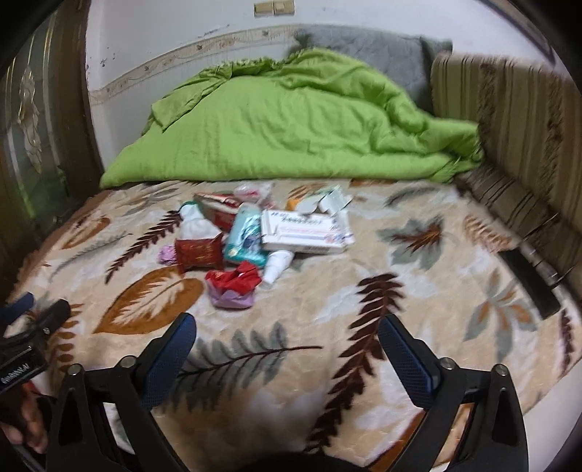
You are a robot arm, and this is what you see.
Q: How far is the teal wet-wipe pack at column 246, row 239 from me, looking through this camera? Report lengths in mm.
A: Looks like 280 mm.
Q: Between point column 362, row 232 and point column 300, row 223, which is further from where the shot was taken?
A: Point column 362, row 232 is farther.
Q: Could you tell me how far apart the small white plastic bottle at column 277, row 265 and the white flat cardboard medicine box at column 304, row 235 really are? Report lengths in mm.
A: Roughly 52 mm in a straight line.
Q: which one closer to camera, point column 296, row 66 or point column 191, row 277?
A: Looks like point column 191, row 277.
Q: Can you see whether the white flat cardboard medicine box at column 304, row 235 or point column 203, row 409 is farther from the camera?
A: The white flat cardboard medicine box at column 304, row 235 is the farther one.
